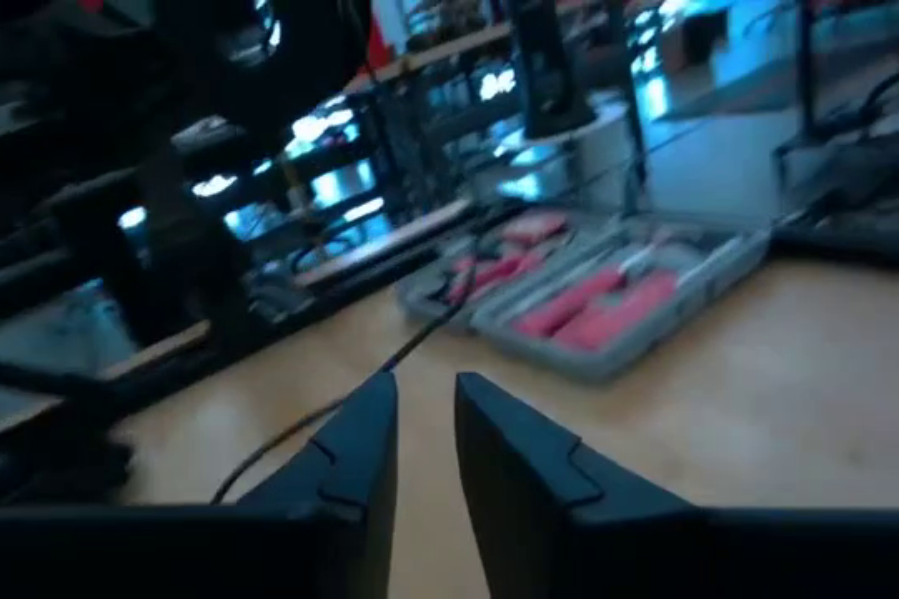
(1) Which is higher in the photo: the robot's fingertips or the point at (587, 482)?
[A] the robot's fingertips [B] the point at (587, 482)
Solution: [A] the robot's fingertips
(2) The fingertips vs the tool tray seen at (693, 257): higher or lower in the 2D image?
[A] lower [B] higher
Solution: [A] lower
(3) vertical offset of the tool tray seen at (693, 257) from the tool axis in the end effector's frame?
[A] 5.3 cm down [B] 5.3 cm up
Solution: [A] 5.3 cm down
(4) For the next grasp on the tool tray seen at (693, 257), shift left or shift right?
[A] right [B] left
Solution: [A] right
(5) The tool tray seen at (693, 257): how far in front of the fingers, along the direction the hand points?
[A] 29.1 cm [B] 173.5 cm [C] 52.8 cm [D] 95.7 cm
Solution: [A] 29.1 cm
